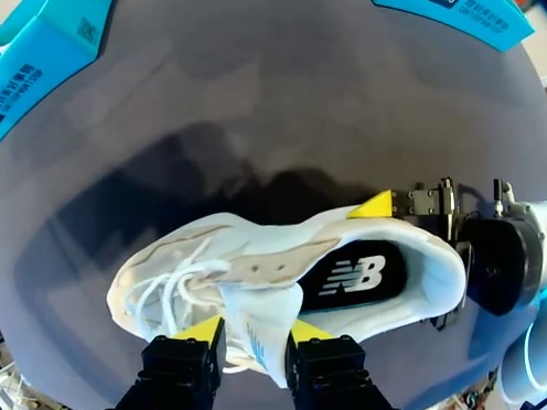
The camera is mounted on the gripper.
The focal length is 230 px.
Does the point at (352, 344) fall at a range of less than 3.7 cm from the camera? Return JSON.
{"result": false}
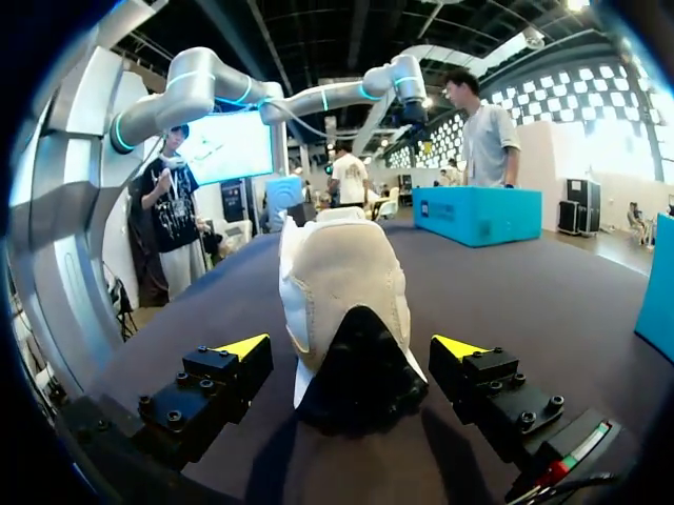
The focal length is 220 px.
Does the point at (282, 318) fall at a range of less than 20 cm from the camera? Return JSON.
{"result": false}
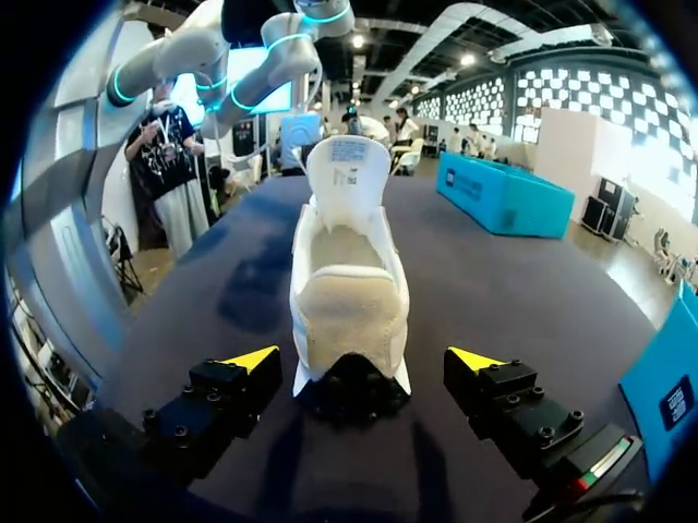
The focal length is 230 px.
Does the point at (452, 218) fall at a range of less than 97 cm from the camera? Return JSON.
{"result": true}
